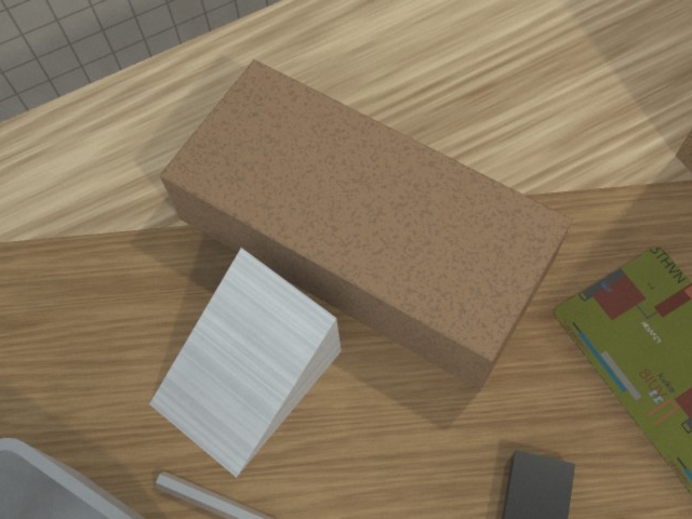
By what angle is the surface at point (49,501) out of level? 0°.
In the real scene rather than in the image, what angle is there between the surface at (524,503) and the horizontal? 0°.
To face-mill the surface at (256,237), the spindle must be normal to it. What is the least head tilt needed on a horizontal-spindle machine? 0°.
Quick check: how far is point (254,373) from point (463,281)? 8.1 cm.
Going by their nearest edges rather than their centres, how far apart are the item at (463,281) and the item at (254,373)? 0.8 cm.
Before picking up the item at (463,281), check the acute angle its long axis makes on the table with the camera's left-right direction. 32°.
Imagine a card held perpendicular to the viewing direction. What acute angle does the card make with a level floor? 25°.
